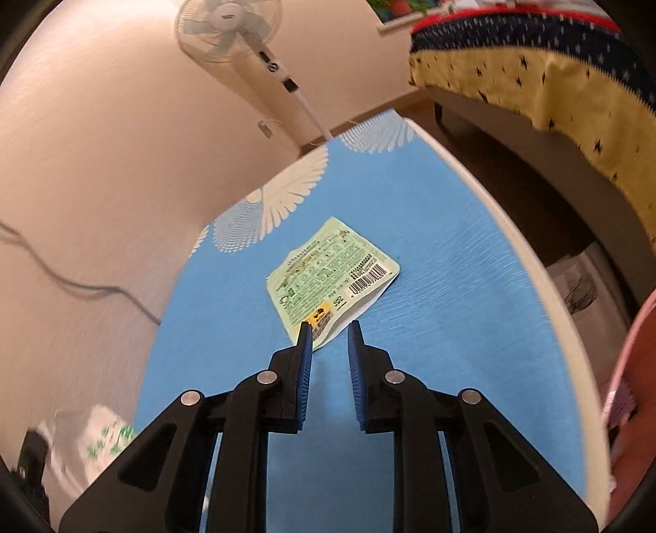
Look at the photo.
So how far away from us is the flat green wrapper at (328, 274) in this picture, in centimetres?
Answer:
21.0 centimetres
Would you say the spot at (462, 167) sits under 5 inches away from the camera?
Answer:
Nope
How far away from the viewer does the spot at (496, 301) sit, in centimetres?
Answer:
11.5 centimetres
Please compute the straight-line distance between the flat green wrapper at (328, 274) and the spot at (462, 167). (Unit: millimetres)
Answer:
156 millimetres
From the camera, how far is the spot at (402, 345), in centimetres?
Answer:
14.0 centimetres
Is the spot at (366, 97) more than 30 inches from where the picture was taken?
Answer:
Yep
